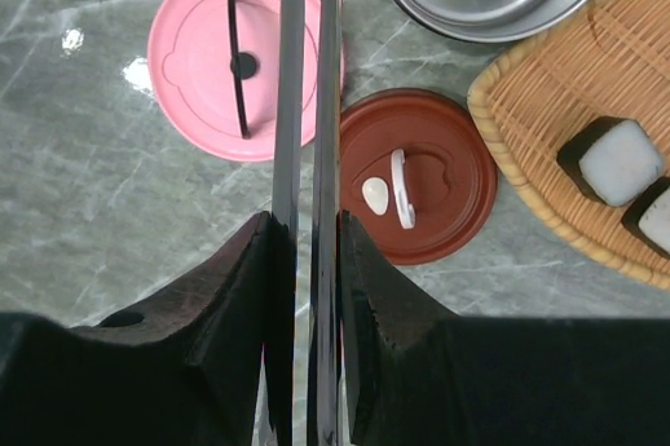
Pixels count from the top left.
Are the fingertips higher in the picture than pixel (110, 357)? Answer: yes
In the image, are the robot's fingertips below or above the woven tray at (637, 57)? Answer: below
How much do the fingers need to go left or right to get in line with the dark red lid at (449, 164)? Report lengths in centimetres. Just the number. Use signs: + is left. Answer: -8.3
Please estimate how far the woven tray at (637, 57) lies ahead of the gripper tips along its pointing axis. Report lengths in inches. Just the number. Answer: 6.0
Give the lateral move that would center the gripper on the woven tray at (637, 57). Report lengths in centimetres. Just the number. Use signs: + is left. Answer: -18.5
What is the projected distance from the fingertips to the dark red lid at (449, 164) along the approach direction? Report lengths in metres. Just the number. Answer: 0.121
